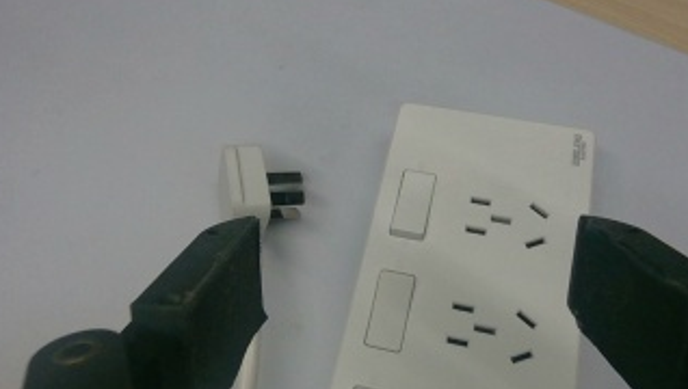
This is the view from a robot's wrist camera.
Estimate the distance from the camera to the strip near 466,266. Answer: I'd estimate 177 mm.
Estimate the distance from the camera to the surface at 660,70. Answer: I'd estimate 223 mm.
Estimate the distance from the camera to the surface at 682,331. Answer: I'd estimate 65 mm.
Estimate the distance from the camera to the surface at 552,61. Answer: I'd estimate 235 mm.
